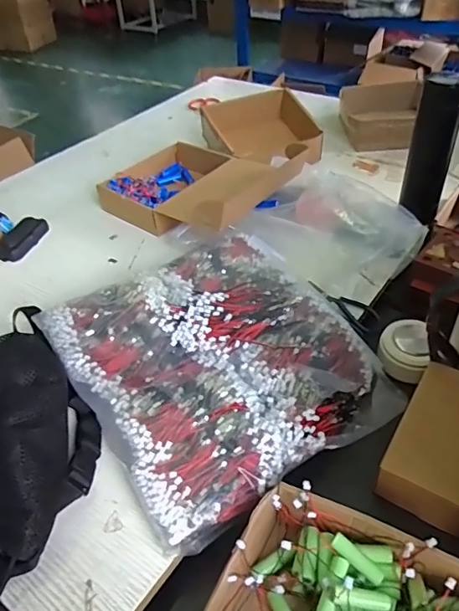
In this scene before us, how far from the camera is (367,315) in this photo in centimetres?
68.4

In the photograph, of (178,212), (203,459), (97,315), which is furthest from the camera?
(178,212)

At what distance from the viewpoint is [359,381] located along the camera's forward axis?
57.5 cm

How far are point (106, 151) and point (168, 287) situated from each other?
2.032 ft

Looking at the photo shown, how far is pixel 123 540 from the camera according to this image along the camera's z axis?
0.46 meters

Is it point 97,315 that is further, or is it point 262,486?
point 97,315

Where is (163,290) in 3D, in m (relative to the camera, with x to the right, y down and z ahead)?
(-0.089, -0.021, 0.652)

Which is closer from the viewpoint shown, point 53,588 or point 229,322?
point 53,588

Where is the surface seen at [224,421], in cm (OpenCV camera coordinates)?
(-0.5, 11.9, 49.5)

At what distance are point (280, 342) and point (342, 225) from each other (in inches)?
12.82

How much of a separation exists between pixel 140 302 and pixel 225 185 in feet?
0.78

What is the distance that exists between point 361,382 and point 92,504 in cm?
32.6

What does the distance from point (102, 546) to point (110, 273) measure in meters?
0.43

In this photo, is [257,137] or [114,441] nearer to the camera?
[114,441]

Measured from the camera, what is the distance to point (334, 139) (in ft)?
3.54

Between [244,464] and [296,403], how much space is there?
0.09 m

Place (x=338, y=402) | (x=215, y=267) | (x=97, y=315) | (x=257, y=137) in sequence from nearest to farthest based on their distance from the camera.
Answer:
1. (x=338, y=402)
2. (x=97, y=315)
3. (x=215, y=267)
4. (x=257, y=137)

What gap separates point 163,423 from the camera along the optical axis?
495mm

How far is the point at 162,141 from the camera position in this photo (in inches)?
48.21

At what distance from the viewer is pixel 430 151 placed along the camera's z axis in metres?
0.75

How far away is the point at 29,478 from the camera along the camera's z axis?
1.380 ft

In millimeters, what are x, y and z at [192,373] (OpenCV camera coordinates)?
(-41, 76, 535)

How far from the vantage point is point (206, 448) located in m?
0.48
